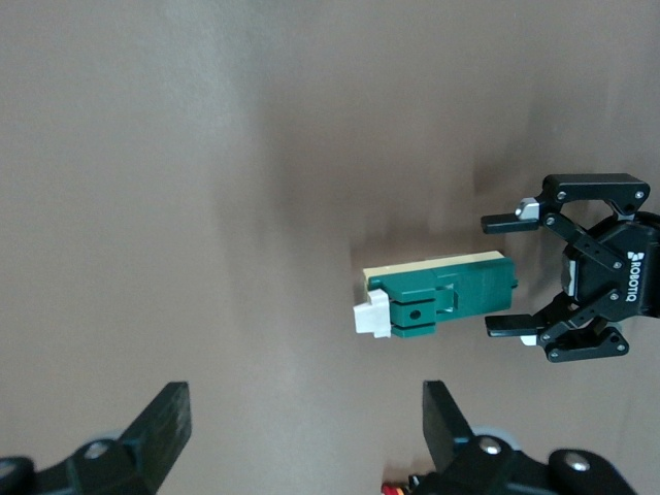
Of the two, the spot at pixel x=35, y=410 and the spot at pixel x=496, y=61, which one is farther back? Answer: the spot at pixel x=35, y=410
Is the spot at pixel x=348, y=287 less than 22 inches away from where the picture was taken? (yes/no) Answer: yes
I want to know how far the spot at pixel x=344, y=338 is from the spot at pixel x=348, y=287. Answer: 2 inches
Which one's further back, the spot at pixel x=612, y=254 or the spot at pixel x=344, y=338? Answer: the spot at pixel x=344, y=338
